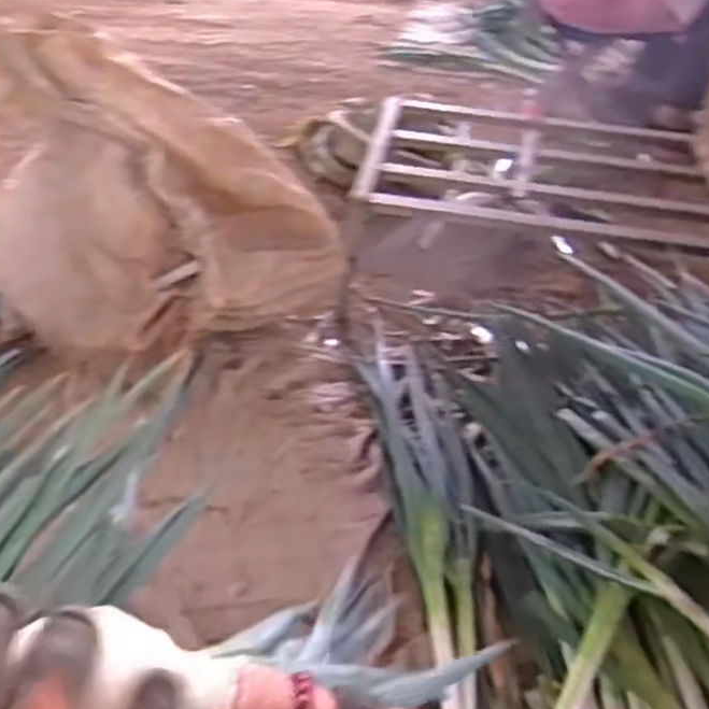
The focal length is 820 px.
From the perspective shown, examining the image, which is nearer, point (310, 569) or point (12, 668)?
point (12, 668)

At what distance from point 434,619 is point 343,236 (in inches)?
28.73

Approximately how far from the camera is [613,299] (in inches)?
55.45

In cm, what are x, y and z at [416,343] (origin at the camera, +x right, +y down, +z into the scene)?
(11.0, -1.9, 145.6)

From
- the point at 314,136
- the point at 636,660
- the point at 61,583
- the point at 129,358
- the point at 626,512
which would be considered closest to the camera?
the point at 61,583

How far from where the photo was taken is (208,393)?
1424 millimetres

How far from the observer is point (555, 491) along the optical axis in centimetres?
110.4

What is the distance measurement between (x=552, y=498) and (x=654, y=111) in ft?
5.81

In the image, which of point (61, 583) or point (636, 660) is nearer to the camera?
point (61, 583)

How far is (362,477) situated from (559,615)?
394 millimetres

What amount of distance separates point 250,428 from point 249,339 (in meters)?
0.21

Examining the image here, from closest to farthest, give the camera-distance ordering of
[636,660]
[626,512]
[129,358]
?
[636,660], [626,512], [129,358]

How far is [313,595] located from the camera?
1.07m

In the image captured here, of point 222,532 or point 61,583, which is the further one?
point 222,532

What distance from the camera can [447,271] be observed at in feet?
5.93

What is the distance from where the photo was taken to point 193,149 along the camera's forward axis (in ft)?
4.42

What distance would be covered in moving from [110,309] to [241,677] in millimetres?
975

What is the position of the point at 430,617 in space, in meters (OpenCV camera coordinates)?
(0.094, 0.322, 1.020)

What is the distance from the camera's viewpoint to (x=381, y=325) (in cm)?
154.8

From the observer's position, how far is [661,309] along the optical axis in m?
1.27

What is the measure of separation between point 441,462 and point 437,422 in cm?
9.0

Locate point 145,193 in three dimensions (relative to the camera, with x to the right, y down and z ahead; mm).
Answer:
(-323, -250, 1256)

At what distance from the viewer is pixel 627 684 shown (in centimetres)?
92.5
